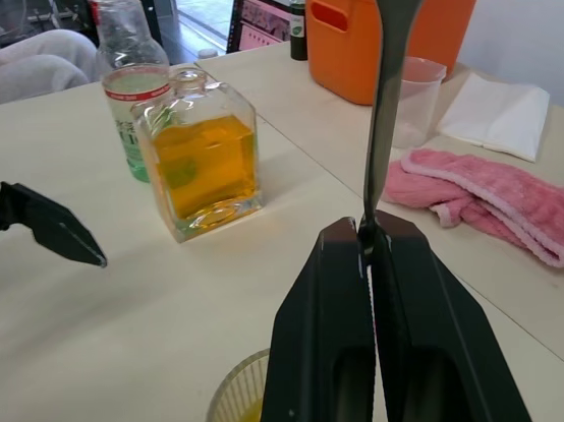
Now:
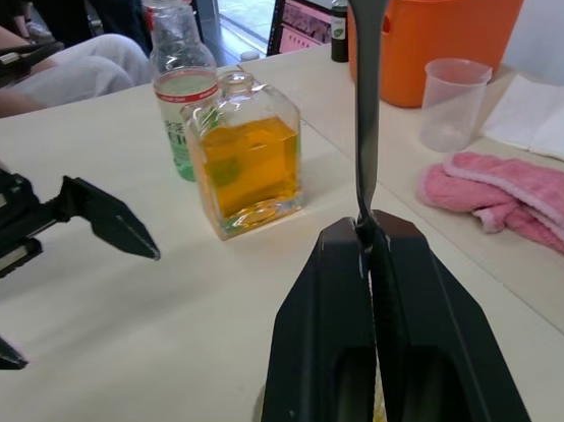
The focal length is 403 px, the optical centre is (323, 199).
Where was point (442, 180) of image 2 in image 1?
[400, 176]
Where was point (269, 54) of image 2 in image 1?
[228, 51]
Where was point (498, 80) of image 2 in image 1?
[453, 79]
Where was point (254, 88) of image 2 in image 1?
[207, 86]
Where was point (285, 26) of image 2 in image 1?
[245, 24]
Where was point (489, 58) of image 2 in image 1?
[444, 57]
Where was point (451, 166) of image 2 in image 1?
[409, 162]
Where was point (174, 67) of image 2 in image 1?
[124, 64]
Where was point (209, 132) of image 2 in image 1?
[161, 131]
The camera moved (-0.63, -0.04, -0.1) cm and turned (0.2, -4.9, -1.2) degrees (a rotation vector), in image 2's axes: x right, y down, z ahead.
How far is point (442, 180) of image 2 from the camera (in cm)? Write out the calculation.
In image 1: (400, 176)
Lens distortion: small
Corrected for the turn = (400, 176) rotated by (-0.2, 4.9, 1.2) degrees = (437, 179)
Parallax in x = 437 − 442 = -5 px, too small to triangulate
Depth ≈ 40.4 cm
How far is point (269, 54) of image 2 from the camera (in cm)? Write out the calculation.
In image 1: (228, 51)
Lens distortion: small
Corrected for the turn = (228, 51) rotated by (-0.2, 4.9, 1.2) degrees = (267, 53)
Parallax in x = 267 − 269 = -2 px, too small to triangulate
Depth ≈ 115.3 cm
